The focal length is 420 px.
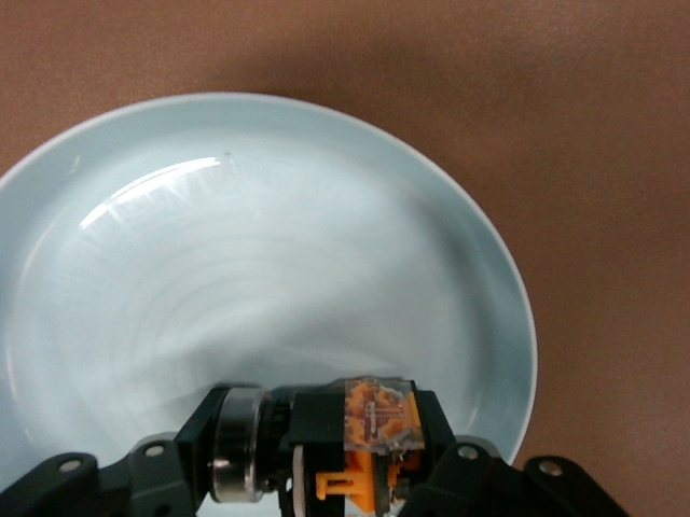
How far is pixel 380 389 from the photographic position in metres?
0.140

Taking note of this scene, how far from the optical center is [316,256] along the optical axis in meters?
0.133

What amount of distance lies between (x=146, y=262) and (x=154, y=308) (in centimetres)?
1.6

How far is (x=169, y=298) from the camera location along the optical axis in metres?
0.135

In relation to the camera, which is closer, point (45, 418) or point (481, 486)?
point (481, 486)

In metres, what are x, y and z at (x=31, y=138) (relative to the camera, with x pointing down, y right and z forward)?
(-0.037, -0.093, 0.122)

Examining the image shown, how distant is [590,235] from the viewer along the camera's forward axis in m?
0.140

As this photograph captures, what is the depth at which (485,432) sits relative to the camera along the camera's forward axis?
0.143 meters

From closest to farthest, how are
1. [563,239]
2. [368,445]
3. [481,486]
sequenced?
1. [481,486]
2. [368,445]
3. [563,239]

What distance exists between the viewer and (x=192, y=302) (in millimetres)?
136

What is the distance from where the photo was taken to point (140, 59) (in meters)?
0.117

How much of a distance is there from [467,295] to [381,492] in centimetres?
6.4

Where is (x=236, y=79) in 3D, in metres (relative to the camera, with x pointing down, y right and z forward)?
(-0.053, -0.032, 0.120)

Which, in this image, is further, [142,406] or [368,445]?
[142,406]

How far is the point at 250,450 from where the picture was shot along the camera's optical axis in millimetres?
122

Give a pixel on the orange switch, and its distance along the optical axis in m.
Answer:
(373,431), 0.123 m

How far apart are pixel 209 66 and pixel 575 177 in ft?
0.384

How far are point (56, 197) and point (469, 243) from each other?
12.4 cm
